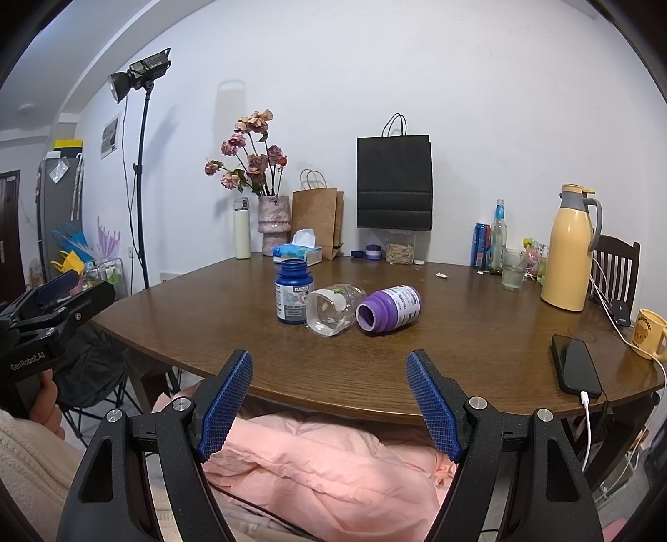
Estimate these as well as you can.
depth check: pixel [455, 406] beyond pixel [515, 164]? Yes or no?
No.
Say which is nearer to the lens: pixel [112, 259] or pixel [478, 340]. Reply in plain English.
Depth-wise, of pixel [112, 259] and pixel [478, 340], the nearer is pixel [478, 340].
Where along the depth axis is pixel [136, 150], counting from the camera? Reply in plain English.
The photo places pixel [136, 150] at a depth of 1206 mm.
